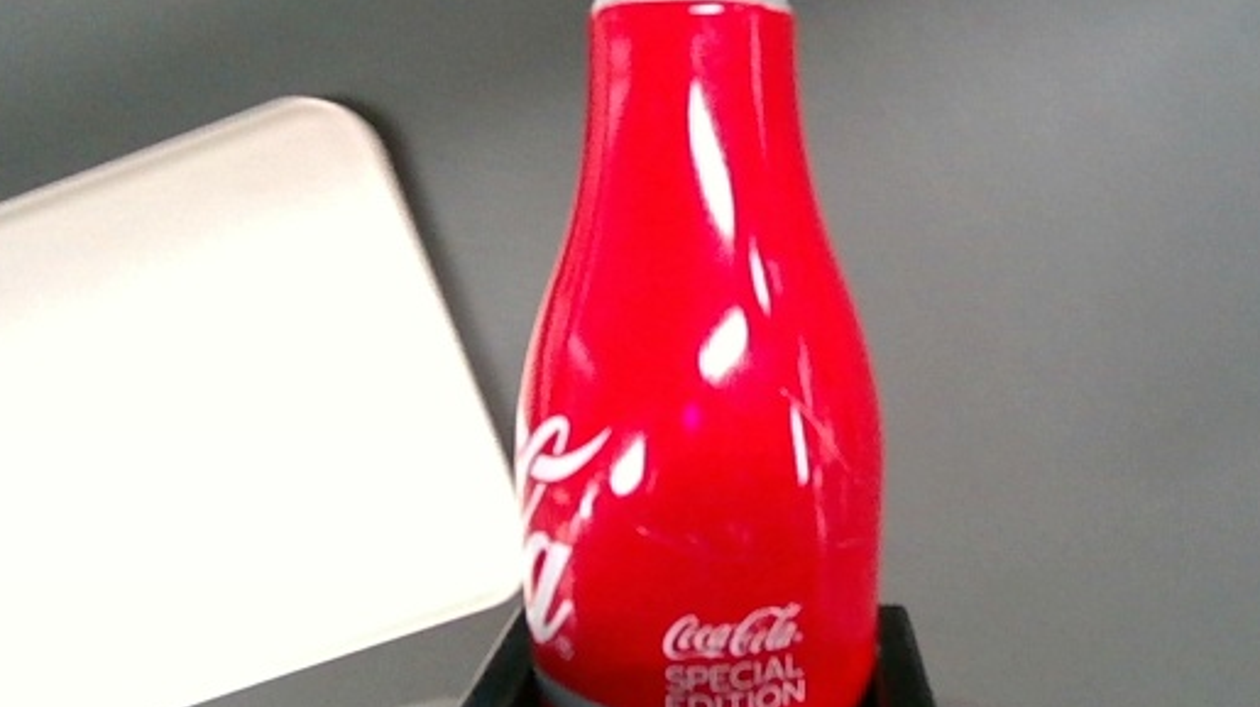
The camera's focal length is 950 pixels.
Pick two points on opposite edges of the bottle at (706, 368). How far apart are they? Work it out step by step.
Physical size ~ 4.4 cm
Opposite edges: (527, 368), (869, 368)
Size in the image = 869 - 527 = 342 px
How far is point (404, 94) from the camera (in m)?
0.46
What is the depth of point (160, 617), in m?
0.49
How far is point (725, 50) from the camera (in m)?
0.11
